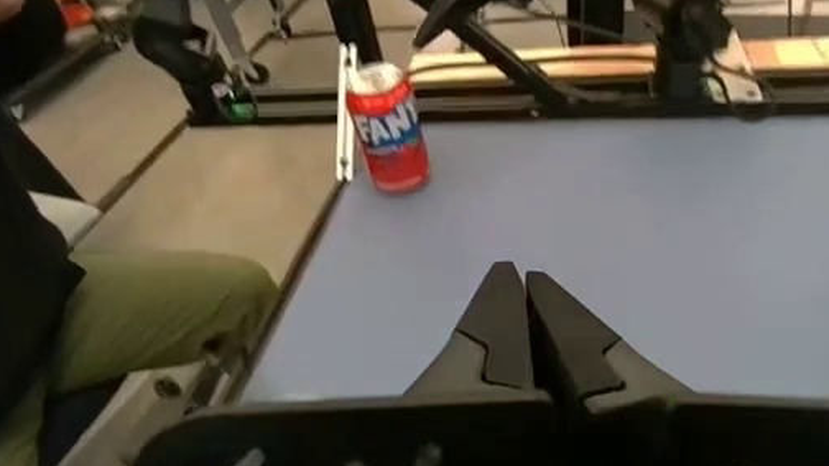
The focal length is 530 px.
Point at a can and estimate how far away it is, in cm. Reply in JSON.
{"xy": [382, 111], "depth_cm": 49.8}
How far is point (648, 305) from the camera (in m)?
0.423
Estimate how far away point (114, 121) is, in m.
2.747
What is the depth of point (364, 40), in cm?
60.7
